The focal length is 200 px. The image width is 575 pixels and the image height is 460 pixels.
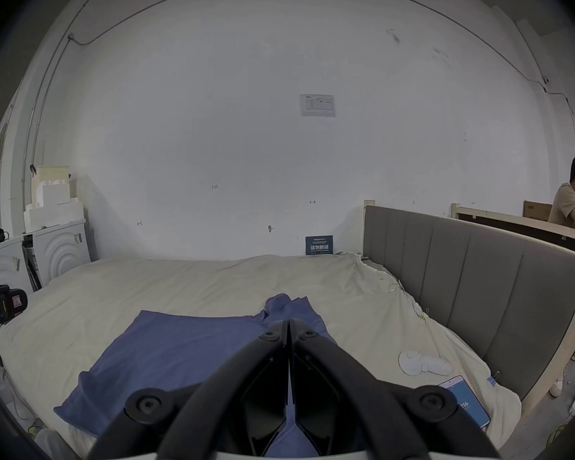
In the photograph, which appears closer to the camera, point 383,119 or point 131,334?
point 131,334

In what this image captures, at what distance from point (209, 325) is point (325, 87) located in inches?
56.66

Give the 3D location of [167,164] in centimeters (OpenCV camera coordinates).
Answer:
(-81.7, -45.0, 115.8)

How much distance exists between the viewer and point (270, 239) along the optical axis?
1.26m

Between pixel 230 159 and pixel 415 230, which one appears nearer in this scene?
pixel 415 230

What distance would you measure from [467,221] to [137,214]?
97.23 inches

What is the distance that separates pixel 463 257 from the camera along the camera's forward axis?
0.37 meters

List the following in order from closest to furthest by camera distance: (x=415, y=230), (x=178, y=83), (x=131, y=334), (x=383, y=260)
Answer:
(x=131, y=334) < (x=415, y=230) < (x=383, y=260) < (x=178, y=83)

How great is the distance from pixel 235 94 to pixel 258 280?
1159 millimetres

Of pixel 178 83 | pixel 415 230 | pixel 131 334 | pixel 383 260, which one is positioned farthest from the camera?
pixel 178 83

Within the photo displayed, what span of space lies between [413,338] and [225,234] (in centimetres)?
114.1

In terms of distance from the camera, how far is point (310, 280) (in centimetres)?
84.4

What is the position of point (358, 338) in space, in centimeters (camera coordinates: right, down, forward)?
(18.5, 28.1, 45.0)

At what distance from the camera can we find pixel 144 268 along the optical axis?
3.313ft

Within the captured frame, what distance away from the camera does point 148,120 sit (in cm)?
109.2

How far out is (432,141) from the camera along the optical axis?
3.792ft

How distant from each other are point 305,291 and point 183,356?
0.49m

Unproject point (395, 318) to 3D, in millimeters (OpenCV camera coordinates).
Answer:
(314, 258, 490)

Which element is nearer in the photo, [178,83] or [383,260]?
[383,260]

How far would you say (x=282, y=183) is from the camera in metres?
1.20

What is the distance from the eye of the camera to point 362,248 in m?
1.28

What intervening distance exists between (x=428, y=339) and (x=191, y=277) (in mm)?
997

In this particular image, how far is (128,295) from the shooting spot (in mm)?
668
